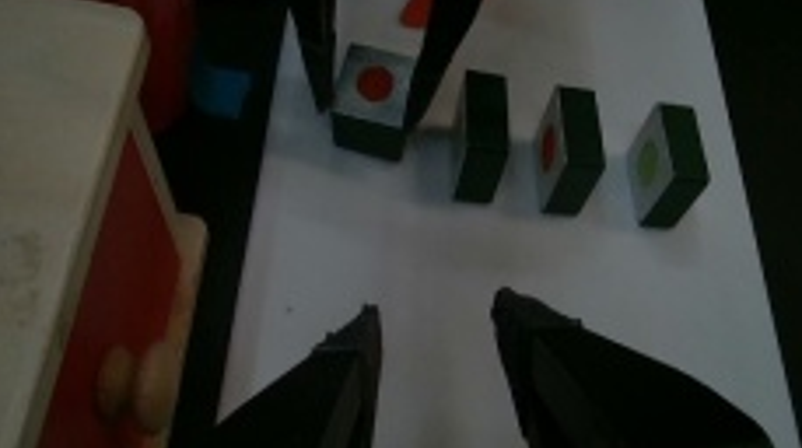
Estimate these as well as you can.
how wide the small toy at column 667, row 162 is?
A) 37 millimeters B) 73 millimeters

A)

